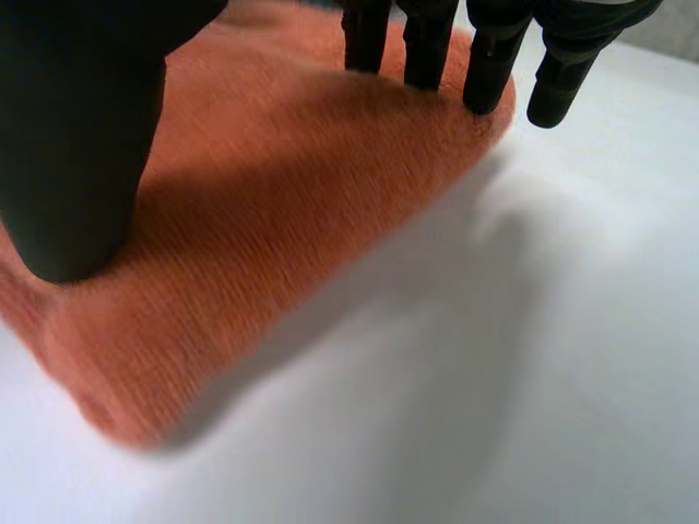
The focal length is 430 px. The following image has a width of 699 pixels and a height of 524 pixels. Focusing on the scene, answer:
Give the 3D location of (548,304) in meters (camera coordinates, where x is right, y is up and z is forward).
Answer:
(0.083, -0.019, 0.176)

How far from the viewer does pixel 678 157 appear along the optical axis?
0.880ft

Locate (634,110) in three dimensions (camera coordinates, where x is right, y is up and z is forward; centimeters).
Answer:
(22.2, 11.4, 32.8)

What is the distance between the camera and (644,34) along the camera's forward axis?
20.45 inches

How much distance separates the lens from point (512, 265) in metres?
0.19

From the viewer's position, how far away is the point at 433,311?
0.572 feet

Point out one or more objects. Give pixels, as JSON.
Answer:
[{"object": "towel", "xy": [272, 217]}]

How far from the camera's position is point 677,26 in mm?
495

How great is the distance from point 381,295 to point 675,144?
0.810ft

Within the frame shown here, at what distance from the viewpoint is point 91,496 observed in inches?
5.17

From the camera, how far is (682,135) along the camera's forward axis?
29.8 centimetres

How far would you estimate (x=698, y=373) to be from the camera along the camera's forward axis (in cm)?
15.4
